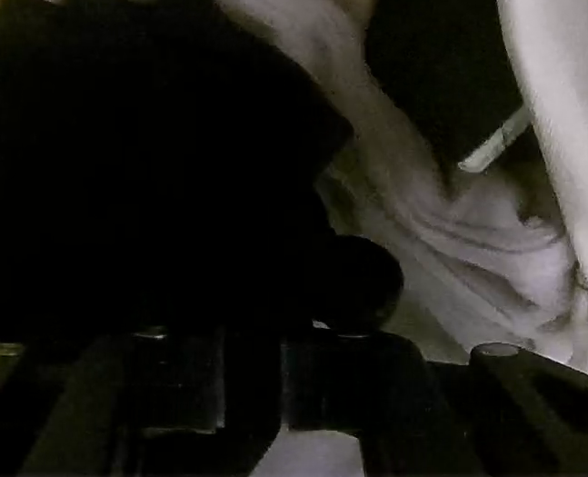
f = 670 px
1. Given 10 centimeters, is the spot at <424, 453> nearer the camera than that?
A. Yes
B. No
A. Yes
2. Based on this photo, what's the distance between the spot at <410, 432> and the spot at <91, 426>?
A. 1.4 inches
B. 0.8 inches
A. 1.4 inches
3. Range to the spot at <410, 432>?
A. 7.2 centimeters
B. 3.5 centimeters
A. 7.2 centimeters
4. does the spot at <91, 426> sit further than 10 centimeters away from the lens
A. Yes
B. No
B. No
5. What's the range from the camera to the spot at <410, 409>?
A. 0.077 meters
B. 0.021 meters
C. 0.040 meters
A. 0.077 meters
